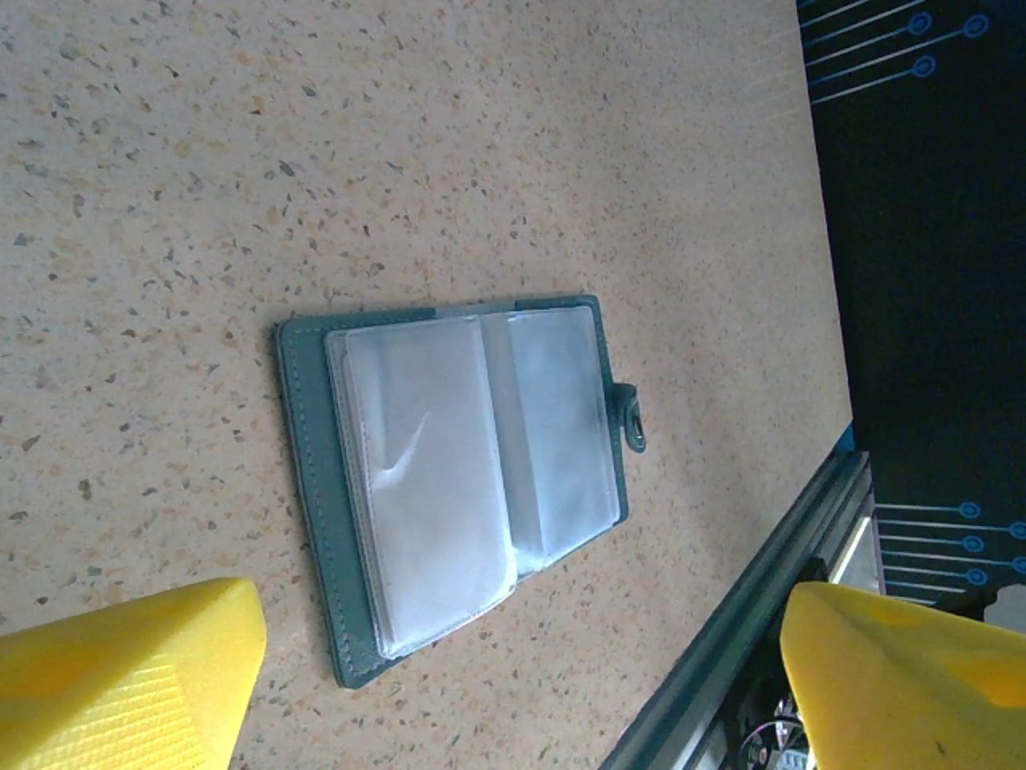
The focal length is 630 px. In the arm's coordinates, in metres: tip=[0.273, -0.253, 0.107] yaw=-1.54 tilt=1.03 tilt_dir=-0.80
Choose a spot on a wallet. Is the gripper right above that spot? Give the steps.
Wallet: at (457, 432)
Going straight down, the gripper lands at: (225, 555)
Error right in the picture ≈ 0.066 m
Error up in the picture ≈ 0.034 m
Picture right, in the arm's axes = (cos(yaw), sin(yaw)) = (cos(-1.54), sin(-1.54)) = (0.031, -1.000)
Picture up, in the arm's axes = (-sin(yaw), cos(yaw)) = (1.000, 0.031)
Move = error right × picture right + error up × picture up = 0.066 × (0.031, -1.000) + 0.034 × (1.000, 0.031) = (0.036, -0.065) m
New position = tip + move = (0.273, -0.253) + (0.036, -0.065) = (0.309, -0.318) m
Distance to move = √(0.036² + (-0.065)²) = 0.074 m
Lined up (within 0.02 m)? 0.074 ≥ 0.02, so no
